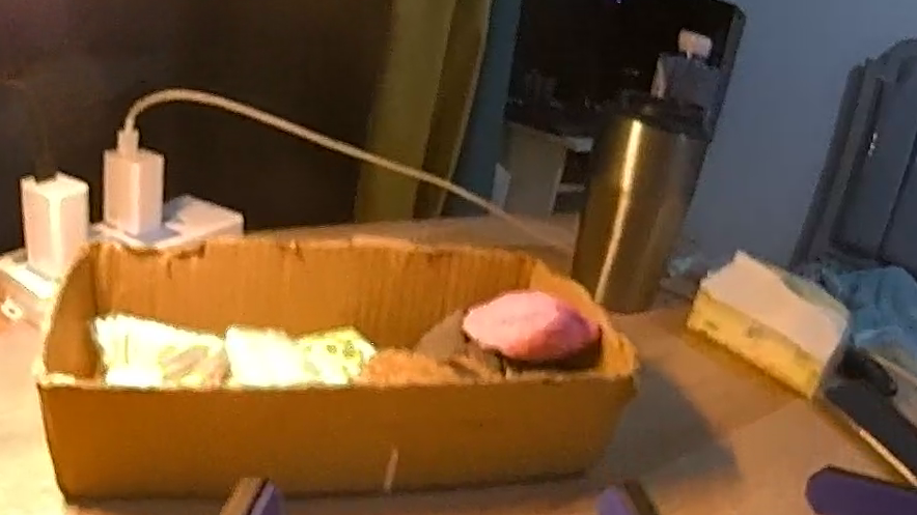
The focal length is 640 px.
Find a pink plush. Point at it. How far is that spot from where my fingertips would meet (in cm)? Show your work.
Where the fingertips would meet: at (433, 500), depth ≈ 13.1 cm
Pink plush: at (529, 326), depth ≈ 29.7 cm
Forward = object depth − fingertip depth = 29.7 − 13.1 = 16.6 cm
Right of the fingertips ≈ 4.5 cm
Down from the fingertips ≈ -3.8 cm
Straight-line distance = √(forward² + right² + down²) = √(16.6² + 4.5² + (-3.8)²) = 17.6 cm
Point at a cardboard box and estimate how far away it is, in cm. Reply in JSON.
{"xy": [327, 439], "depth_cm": 24.4}
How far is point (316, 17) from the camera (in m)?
0.856
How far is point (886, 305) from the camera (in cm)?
135.8
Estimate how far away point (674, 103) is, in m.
0.433
